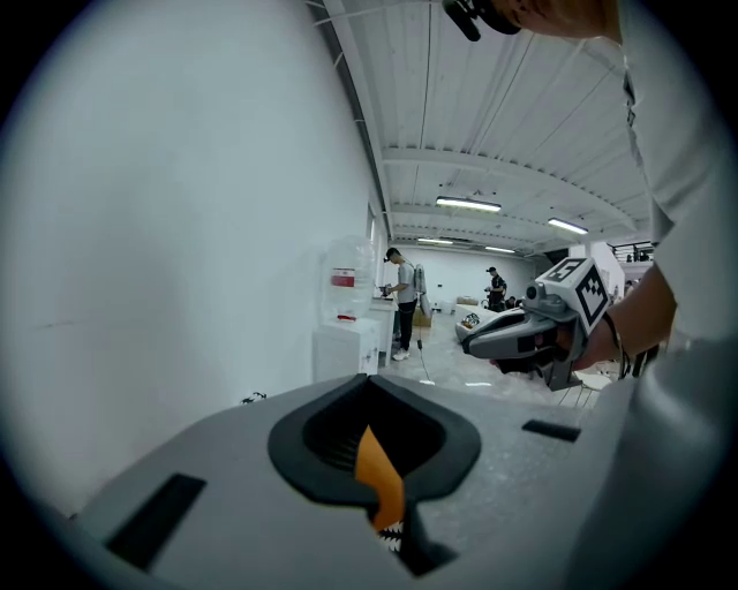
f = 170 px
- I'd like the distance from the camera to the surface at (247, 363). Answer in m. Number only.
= 0.55
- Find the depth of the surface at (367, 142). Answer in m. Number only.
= 1.94
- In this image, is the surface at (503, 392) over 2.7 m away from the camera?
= No
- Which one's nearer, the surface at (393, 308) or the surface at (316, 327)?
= surface at (316, 327)
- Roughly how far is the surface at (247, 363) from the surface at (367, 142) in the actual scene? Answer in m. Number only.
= 2.72
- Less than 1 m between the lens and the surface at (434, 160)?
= No
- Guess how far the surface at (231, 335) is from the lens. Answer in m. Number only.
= 0.49
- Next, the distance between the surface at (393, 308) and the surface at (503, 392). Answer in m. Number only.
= 1.70
